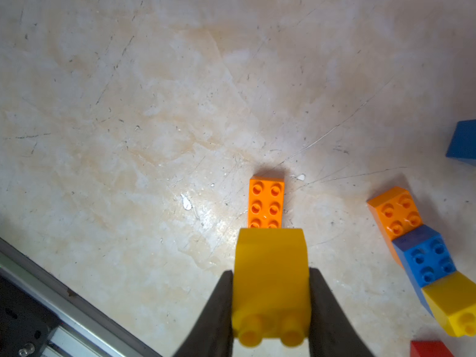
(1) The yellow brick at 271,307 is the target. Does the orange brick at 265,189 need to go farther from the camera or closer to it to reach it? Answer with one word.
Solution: Closer.
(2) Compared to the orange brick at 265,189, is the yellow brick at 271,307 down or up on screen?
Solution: Down.
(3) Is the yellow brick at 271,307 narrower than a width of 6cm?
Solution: Yes.
